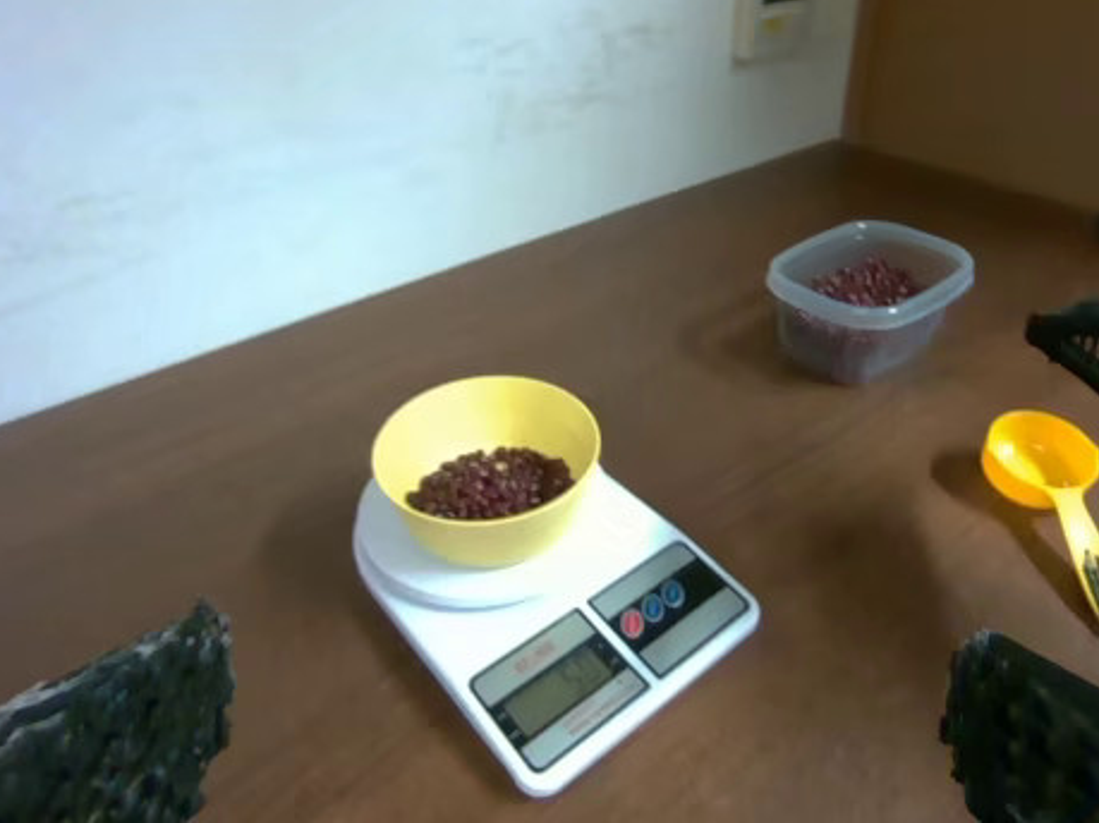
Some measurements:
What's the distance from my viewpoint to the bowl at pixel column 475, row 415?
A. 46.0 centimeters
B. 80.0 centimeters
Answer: A
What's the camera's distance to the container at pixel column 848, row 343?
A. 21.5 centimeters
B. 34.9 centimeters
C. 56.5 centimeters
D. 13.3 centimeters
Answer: C
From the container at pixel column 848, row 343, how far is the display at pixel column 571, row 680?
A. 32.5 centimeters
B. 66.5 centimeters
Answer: A
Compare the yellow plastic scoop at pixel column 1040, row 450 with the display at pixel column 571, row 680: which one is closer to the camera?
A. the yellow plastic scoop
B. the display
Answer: B
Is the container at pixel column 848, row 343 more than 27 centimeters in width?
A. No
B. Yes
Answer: A
